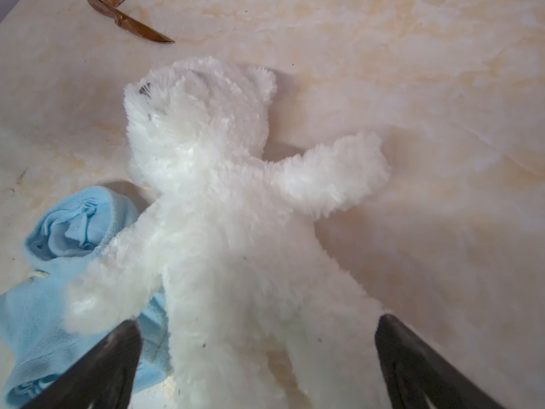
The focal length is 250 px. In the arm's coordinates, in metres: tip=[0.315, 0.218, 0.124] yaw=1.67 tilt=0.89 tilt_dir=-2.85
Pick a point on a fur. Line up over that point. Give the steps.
Fur: pixel (224, 241)
Going straight down, the gripper lands at: (286, 314)
Offset right in the picture ≈ -0.028 m
Offset up in the picture ≈ 0.041 m
Picture right, in the arm's axes = (cos(yaw), sin(yaw)) = (cos(1.67), sin(1.67)) = (-0.099, 0.995)
Picture up, in the arm's axes = (-sin(yaw), cos(yaw)) = (-0.995, -0.099)
Move = offset right × picture right + offset up × picture up = -0.028 × (-0.099, 0.995) + 0.041 × (-0.995, -0.099) = (-0.038, -0.032) m
New position = tip + move = (0.315, 0.218) + (-0.038, -0.032) = (0.277, 0.186) m
Length of the move = √((-0.038)² + (-0.032)²) = 0.050 m
Already lined up (within 0.02 m)? 0.050 ≥ 0.02, so no
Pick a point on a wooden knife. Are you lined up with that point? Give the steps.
Wooden knife: pixel (126, 23)
Going straight down, the gripper lands at: (286, 314)
Offset right in the picture ≈ -0.213 m
Offset up in the picture ≈ 0.361 m
Picture right, in the arm's axes = (cos(yaw), sin(yaw)) = (cos(1.67), sin(1.67)) = (-0.099, 0.995)
Picture up, in the arm's axes = (-sin(yaw), cos(yaw)) = (-0.995, -0.099)
Move = offset right × picture right + offset up × picture up = -0.213 × (-0.099, 0.995) + 0.361 × (-0.995, -0.099) = (-0.338, -0.248) m
New position = tip + move = (0.315, 0.218) + (-0.338, -0.248) = (-0.023, -0.030) m
Length of the move = √((-0.338)² + (-0.248)²) = 0.419 m
Lined up (within 0.02 m)? 0.419 ≥ 0.02, so no
